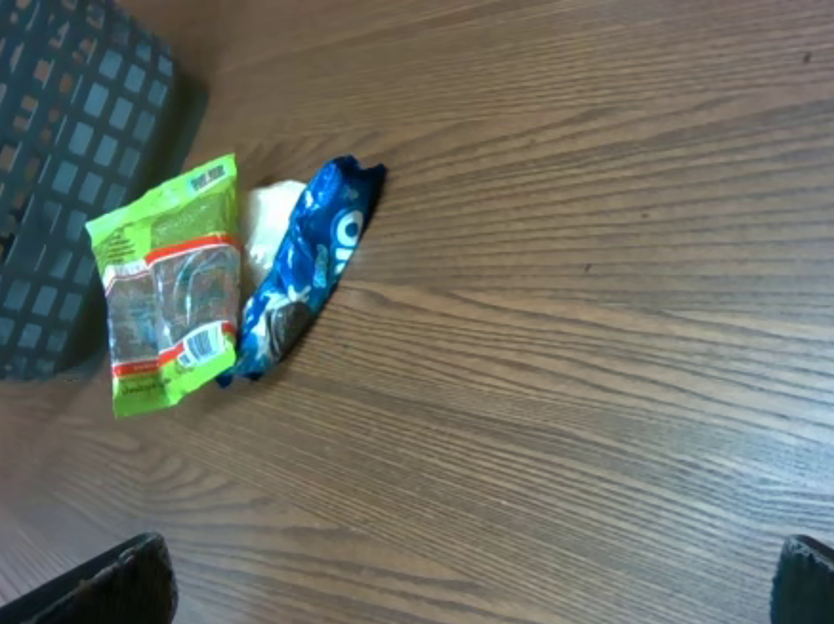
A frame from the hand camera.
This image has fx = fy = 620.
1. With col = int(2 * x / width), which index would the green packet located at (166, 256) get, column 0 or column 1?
column 0
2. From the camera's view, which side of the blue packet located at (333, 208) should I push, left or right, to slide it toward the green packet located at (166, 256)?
right
